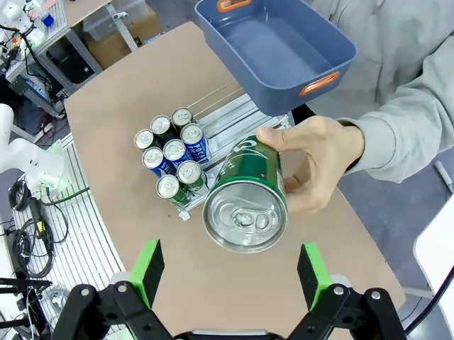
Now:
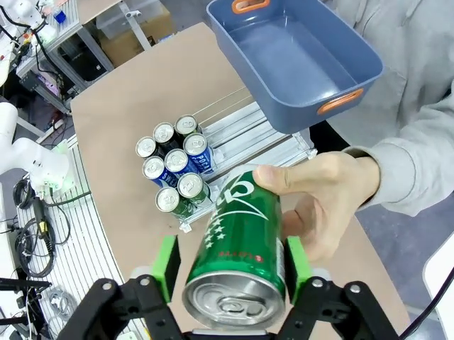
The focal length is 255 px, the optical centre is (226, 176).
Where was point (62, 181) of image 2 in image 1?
[57, 180]
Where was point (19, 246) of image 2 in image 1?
[17, 248]
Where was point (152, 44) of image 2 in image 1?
[138, 44]
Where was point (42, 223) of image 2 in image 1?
[39, 223]
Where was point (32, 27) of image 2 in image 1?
[21, 31]
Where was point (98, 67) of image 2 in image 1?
[86, 69]
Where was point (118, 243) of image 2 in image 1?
[118, 235]
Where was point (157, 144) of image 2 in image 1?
[155, 136]
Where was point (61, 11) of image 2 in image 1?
[48, 15]
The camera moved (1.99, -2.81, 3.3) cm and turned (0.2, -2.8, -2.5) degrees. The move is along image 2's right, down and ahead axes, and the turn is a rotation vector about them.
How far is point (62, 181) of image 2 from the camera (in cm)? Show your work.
Same point in image 1: (57, 180)
Lens distortion: too large to triangulate
Depth ≈ 85.0 cm
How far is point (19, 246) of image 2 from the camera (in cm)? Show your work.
Same point in image 1: (17, 248)
Lens distortion: too large to triangulate
Depth ≈ 78.8 cm
